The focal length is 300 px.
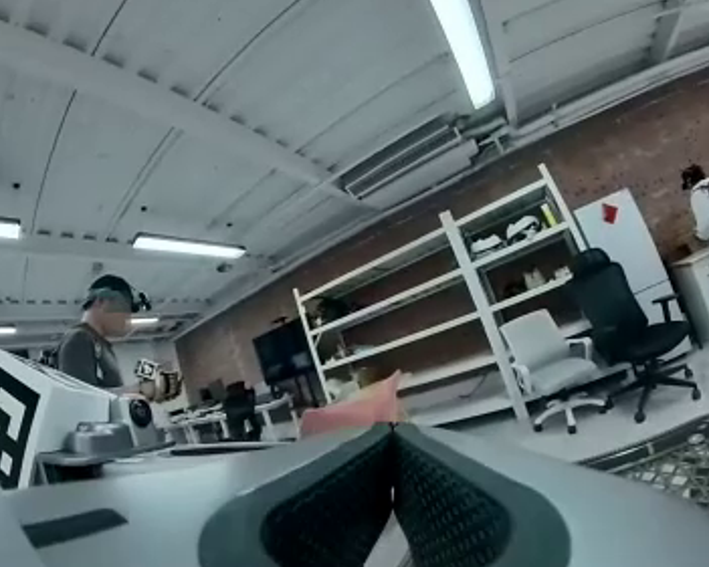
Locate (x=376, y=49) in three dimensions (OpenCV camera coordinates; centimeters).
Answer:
(11.7, -164.4, 181.6)

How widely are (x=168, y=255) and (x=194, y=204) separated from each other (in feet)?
3.477

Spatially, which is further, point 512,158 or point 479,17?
point 512,158

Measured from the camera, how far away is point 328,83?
2035 mm

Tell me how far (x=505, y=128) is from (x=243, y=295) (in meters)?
4.536

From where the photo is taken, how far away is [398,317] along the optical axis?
363.3cm

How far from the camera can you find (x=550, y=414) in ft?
6.345

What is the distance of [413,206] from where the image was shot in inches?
142.71

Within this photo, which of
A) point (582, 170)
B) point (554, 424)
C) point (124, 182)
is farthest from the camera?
point (582, 170)

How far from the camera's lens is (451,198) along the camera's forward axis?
3.362 metres

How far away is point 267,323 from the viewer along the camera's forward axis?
484.5 cm

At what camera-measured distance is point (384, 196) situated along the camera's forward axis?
11.098ft

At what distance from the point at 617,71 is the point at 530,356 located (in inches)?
134.66

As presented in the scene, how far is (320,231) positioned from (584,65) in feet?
12.461

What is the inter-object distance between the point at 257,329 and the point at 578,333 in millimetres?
4491

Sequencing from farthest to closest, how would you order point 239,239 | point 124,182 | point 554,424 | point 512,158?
point 239,239 > point 512,158 > point 124,182 > point 554,424

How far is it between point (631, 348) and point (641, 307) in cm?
50.8

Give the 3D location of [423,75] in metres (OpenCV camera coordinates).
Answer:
(0.521, -1.691, 2.130)

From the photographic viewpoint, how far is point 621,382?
73.97 inches

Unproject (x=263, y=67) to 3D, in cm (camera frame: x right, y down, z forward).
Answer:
(-63.8, -142.4, 175.7)

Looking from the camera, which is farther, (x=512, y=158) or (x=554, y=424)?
(x=512, y=158)

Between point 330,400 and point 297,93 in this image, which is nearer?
point 297,93

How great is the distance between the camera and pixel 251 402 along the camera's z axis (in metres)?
3.850
